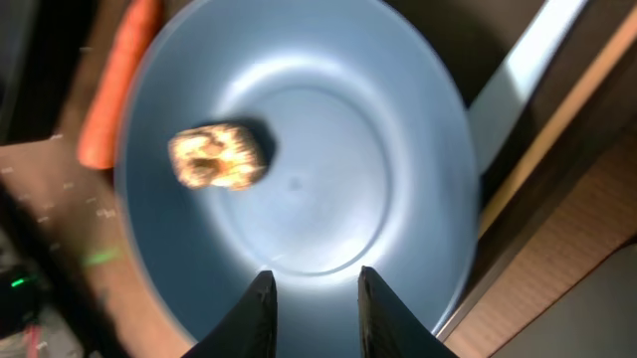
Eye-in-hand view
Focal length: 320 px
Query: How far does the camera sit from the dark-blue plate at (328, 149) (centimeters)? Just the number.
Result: 19.1
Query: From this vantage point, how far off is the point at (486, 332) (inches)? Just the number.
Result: 6.4
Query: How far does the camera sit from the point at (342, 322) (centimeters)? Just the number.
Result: 17.3
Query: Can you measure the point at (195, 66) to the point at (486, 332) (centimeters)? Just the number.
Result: 21.5
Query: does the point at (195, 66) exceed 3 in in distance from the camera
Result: Yes.
